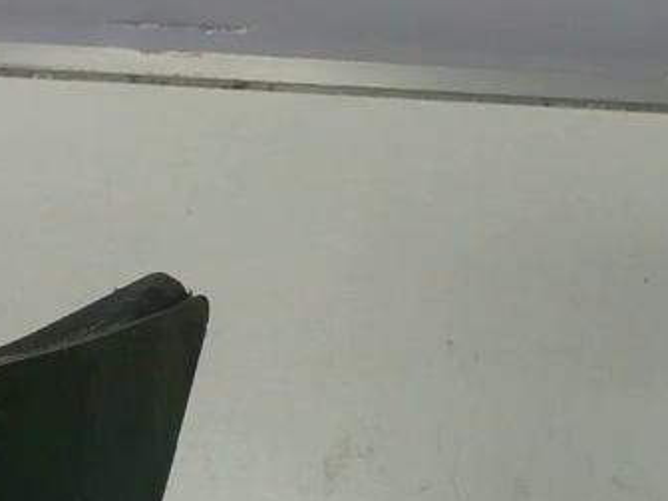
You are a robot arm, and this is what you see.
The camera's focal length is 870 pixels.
the back edge rail near 223,68 depth (from camera): 0.595m
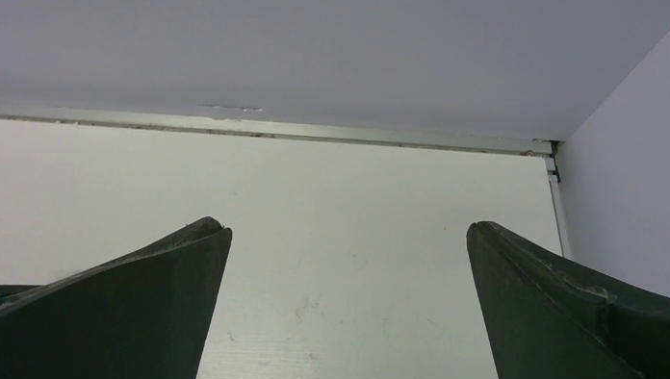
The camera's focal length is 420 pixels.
the metal edge strip near 239,125 depth (from camera): 0.620m
